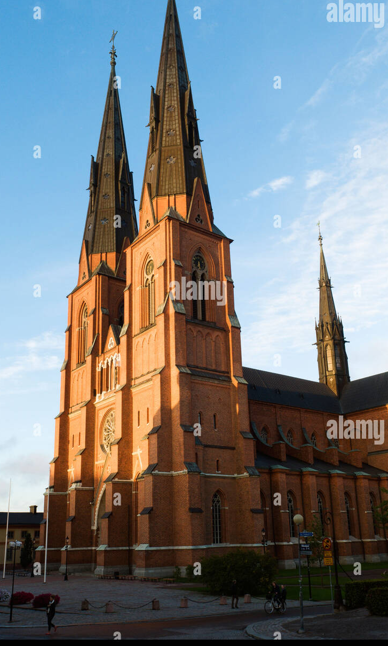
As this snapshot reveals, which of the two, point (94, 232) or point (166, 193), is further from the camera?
point (94, 232)

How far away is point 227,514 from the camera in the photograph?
38.7m

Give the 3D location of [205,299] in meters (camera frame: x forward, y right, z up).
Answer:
(44.10, 0.87, 1.82)

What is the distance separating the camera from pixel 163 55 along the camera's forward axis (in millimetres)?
52018

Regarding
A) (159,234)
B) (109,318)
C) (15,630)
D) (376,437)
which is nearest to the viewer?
(15,630)

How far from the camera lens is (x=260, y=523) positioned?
126ft

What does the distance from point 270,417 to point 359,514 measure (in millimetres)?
11522

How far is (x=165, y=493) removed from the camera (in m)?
36.0

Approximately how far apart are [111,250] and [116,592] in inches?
1299

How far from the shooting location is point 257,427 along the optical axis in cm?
5254

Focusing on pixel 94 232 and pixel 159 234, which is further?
pixel 94 232

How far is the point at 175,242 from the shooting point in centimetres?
4251

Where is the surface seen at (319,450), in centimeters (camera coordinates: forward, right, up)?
(5406, 1189, -1209)

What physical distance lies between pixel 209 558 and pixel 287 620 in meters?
9.86

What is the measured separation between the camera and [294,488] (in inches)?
1821

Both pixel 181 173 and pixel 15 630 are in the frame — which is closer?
pixel 15 630

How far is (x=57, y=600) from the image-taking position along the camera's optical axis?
20814 millimetres

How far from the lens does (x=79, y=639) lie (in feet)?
52.1

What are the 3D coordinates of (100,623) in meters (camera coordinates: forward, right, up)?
(19.03, -3.12, -9.95)

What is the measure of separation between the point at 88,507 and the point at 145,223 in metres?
23.0

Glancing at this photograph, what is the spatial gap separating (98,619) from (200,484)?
17537mm
